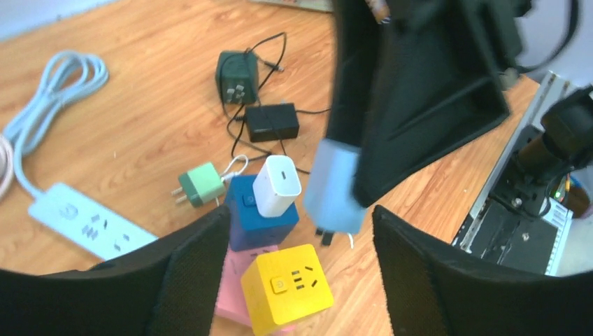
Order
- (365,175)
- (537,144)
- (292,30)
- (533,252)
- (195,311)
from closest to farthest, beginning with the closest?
(195,311) < (365,175) < (533,252) < (537,144) < (292,30)

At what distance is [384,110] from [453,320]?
0.292 ft

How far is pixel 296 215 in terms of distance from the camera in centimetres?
29.9

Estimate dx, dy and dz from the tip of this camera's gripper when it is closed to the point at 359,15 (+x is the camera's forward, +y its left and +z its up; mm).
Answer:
(16, -32, 104)

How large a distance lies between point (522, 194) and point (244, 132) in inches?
16.88

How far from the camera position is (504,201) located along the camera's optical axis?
1.458 ft

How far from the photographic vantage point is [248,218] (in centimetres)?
28.0

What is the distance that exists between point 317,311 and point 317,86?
376 mm

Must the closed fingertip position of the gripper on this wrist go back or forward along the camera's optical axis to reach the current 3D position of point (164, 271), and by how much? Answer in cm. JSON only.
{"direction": "back", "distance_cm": 7.1}

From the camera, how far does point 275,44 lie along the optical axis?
0.562 metres

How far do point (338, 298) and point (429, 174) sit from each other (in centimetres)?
23.4

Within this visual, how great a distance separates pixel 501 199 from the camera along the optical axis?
446mm

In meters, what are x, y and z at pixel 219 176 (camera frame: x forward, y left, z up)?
(0.401, 0.110, -0.007)

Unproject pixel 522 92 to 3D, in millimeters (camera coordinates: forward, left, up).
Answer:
(600, -444, 159)

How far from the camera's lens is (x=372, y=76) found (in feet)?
0.586

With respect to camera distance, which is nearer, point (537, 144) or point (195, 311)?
point (195, 311)

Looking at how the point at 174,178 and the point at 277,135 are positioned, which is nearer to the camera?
the point at 174,178

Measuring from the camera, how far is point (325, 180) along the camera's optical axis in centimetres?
15.6

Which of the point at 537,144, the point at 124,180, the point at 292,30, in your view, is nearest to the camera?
the point at 124,180

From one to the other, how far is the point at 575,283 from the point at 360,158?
106 mm

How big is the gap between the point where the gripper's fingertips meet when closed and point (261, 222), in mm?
141

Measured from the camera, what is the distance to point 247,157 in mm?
414

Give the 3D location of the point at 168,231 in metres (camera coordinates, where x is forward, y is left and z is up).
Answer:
(0.357, 0.159, -0.071)

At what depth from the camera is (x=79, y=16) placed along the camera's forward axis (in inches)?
20.58

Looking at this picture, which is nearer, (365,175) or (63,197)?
(365,175)

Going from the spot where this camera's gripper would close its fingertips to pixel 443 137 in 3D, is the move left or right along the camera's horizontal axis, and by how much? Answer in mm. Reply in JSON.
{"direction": "right", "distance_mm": 71}
